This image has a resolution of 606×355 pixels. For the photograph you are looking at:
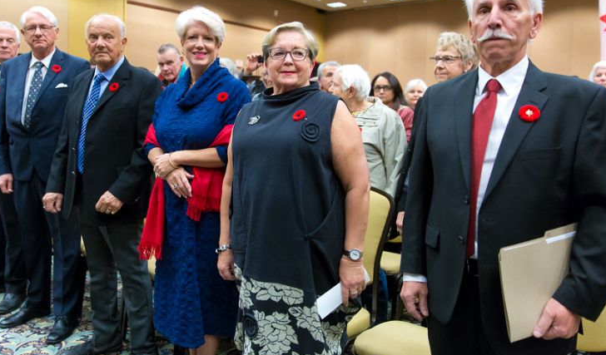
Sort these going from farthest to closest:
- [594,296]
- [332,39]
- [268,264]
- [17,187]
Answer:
[332,39] > [17,187] > [268,264] > [594,296]

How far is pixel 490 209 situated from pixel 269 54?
3.07 feet

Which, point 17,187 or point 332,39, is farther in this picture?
point 332,39

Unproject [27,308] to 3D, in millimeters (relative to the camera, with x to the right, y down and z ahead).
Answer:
(-1715, 817, 3095)

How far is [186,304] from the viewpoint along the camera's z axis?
212 centimetres

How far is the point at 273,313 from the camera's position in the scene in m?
1.67

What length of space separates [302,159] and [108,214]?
1270 mm

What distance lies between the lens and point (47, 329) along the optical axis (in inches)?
118

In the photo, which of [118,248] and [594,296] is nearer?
[594,296]

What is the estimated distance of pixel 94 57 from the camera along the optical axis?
2495 mm

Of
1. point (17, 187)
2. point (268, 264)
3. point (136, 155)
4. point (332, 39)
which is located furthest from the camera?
point (332, 39)

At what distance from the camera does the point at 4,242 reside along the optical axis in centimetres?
363

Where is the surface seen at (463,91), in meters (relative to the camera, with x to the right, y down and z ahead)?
(0.42, -0.23, 1.35)

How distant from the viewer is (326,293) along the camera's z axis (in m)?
1.64

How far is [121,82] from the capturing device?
2470 millimetres

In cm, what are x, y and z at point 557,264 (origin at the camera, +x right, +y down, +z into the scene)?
(58, 20, 118)

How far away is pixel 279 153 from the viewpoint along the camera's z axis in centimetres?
164

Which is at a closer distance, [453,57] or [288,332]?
[288,332]

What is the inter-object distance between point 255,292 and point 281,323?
13 cm

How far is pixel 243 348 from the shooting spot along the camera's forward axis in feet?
5.75

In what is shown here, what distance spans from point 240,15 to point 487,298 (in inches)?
584

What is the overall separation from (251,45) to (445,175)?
14863 millimetres

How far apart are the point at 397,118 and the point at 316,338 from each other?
2010 millimetres
